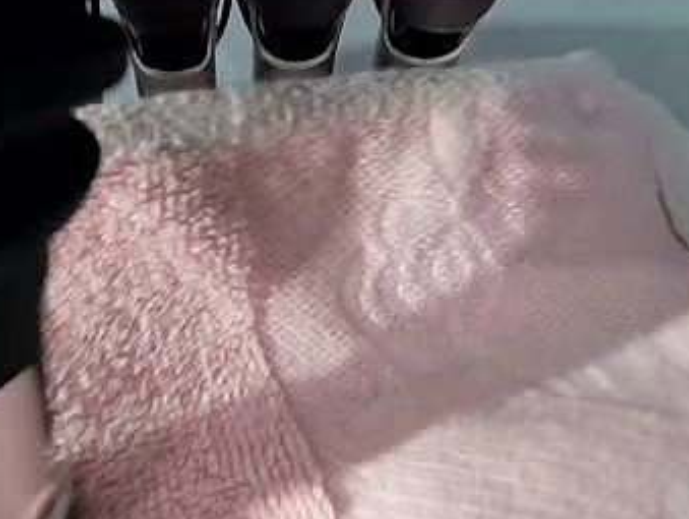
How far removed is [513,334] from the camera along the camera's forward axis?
0.451ft

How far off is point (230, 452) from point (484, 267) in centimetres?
6.9

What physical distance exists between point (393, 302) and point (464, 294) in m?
0.016

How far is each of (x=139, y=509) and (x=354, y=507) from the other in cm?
3.6

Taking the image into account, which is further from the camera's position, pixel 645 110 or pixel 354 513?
pixel 645 110

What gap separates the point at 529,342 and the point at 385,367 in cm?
3.3

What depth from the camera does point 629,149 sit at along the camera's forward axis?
175 mm

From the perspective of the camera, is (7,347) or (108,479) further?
(108,479)

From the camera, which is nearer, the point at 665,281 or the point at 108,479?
the point at 108,479

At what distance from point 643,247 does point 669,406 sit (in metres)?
0.040

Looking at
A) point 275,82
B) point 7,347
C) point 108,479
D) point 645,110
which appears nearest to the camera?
point 7,347

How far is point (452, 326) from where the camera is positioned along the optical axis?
0.436ft

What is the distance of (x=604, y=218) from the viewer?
0.531 feet

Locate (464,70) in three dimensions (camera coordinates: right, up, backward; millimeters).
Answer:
(26, 42, -159)

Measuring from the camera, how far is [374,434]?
114mm

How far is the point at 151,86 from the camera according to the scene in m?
0.120

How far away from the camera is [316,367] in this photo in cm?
11.6

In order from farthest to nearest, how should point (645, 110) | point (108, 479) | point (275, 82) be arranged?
point (645, 110)
point (275, 82)
point (108, 479)

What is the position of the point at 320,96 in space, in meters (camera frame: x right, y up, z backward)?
(-0.006, 0.034, -0.140)

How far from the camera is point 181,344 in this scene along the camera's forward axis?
106 millimetres

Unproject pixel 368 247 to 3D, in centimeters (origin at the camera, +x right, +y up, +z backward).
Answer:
(0.5, 0.2, -13.5)

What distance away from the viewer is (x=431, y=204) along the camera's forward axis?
145 millimetres

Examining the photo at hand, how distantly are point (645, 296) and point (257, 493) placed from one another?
0.325ft
